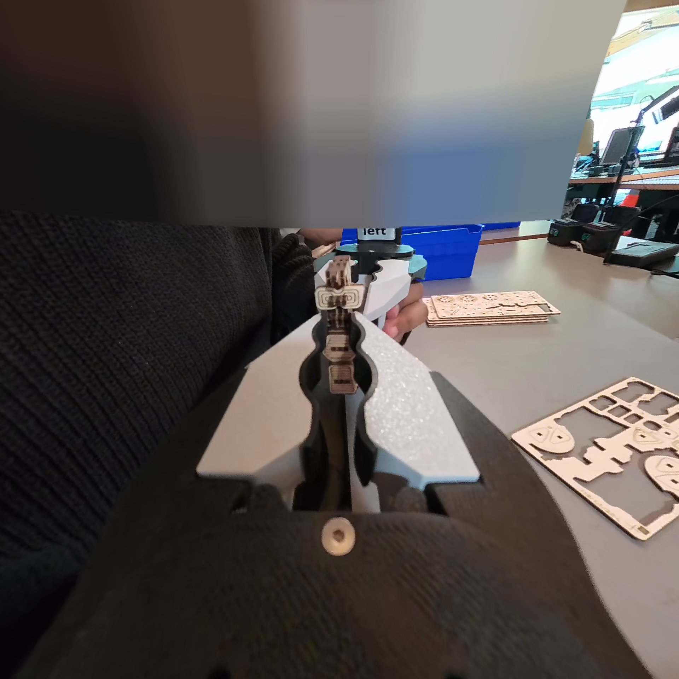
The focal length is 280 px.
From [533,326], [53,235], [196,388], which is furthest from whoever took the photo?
[533,326]

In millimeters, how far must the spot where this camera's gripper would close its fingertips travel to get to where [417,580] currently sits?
120

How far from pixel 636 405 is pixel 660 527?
12.6cm

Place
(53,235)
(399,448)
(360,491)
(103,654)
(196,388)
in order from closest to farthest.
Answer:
(103,654)
(399,448)
(53,235)
(196,388)
(360,491)

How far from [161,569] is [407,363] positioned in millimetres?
79

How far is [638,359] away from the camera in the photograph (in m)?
0.317

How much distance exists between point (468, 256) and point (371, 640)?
634mm

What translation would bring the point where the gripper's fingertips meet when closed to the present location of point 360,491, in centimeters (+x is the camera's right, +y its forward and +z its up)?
(1.6, 6.7, -13.1)

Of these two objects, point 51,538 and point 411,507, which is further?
point 51,538

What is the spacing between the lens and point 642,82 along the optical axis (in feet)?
14.500

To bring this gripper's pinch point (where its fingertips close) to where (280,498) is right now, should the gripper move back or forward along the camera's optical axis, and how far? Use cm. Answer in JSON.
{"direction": "back", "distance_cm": 9.4}

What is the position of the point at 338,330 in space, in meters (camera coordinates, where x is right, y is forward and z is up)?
(0.000, 0.143, 0.005)

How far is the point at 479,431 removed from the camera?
7.4 cm

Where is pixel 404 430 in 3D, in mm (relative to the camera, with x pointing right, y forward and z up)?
(17, 74, -24)

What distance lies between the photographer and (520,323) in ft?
1.362

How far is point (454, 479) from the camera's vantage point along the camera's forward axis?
2.49 inches

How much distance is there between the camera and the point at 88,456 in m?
0.132

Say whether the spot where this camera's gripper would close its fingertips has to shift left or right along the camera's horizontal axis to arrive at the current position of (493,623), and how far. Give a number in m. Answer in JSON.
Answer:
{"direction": "right", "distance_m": 0.022}

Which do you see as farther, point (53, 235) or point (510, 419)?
point (510, 419)

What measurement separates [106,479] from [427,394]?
162 millimetres

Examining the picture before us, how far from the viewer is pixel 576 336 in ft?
1.212

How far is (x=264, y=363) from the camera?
3.83 inches

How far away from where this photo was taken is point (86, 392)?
0.125 metres

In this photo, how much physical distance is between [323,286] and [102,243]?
0.343 feet

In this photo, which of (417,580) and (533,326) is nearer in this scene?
(417,580)

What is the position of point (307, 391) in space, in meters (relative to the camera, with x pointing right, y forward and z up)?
(-0.011, 0.100, -0.018)

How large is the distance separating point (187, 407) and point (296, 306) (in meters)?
0.238
